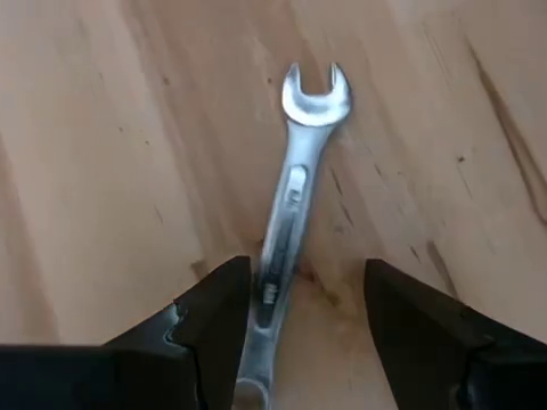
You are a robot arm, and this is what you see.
**Question:** The thin silver wrench at x=290, y=194 — depth (cm)? Roughly is fine.
**Answer:** 11

**Question:** What's the camera depth reading for point x=136, y=319 (cm)? Roughly is fine.
**Answer:** 11

**Question:** What distance is there between point x=466, y=141 and the thin silver wrench at x=290, y=194 (cm)? Roughly is fine.
**Answer:** 6

**Question:** Which has the lower depth value, point x=441, y=82 or point x=209, y=289?
**Answer:** point x=209, y=289

**Question:** Does the gap between the lens and point x=237, y=122 exceed 5 centimeters?
**Answer:** Yes.

**Question:** What is the depth separation between point x=454, y=316 and point x=275, y=139, the farther of the two (cm)? Roughly is fine.
**Answer:** 5

**Question:** Estimate, in the real 3D scene, the distance from point x=136, y=319 to point x=237, y=122. Report lengths in cm. Roughly is fine.
**Answer:** 7

